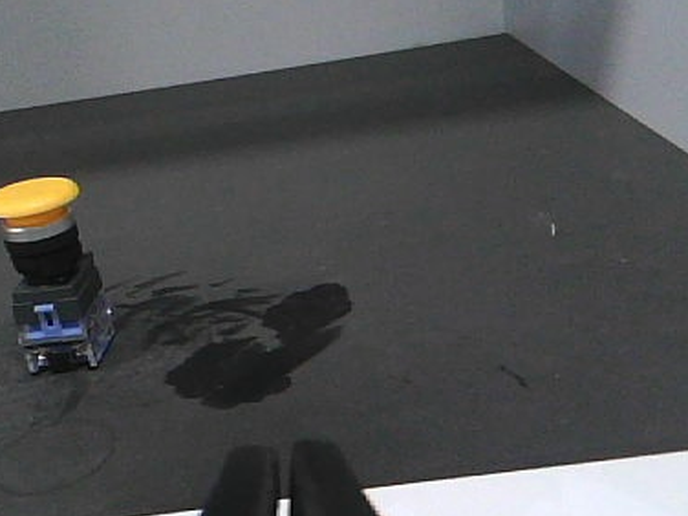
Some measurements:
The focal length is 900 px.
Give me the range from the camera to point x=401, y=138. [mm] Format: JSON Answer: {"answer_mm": 631}
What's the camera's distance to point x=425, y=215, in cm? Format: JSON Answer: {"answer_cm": 49.0}
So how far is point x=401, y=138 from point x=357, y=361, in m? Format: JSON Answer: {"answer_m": 0.305}
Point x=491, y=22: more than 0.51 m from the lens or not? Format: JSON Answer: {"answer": true}
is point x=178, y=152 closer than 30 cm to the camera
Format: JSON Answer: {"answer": false}
